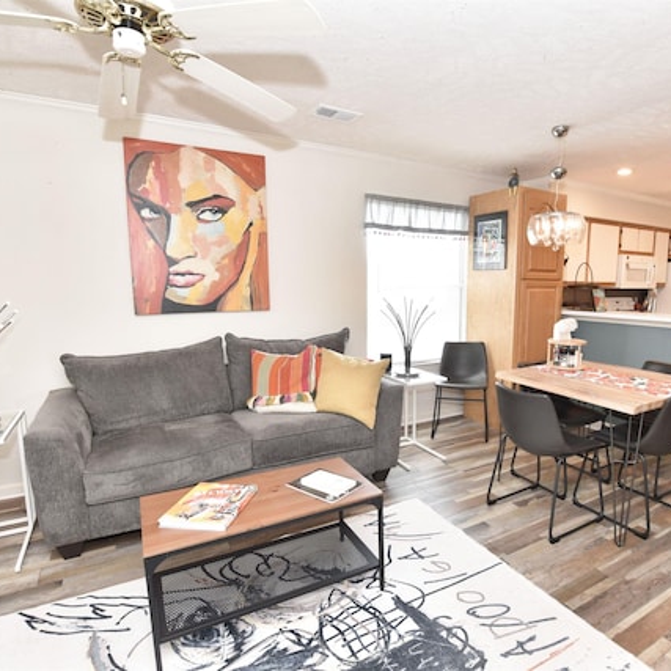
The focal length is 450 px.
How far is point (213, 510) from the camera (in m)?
1.786
